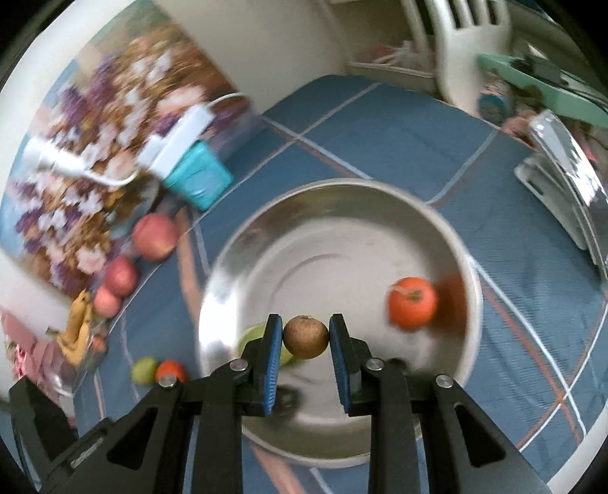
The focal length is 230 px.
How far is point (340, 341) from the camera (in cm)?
9.4
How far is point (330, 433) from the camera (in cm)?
13.8
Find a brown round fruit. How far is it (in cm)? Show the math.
Position in the image: (304, 335)
Edge pixels: (305, 315), (305, 359)
Span in the image = 359 - 315 = 44 px
Physical span ≈ 2.4 cm
Depth = focal length · physical span / span in the image = 230 · 2.4 / 44 = 12.5 cm
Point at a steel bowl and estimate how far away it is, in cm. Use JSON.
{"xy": [326, 249], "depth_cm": 21.6}
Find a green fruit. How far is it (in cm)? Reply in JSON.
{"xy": [144, 369], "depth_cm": 22.7}
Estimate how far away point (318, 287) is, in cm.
20.5
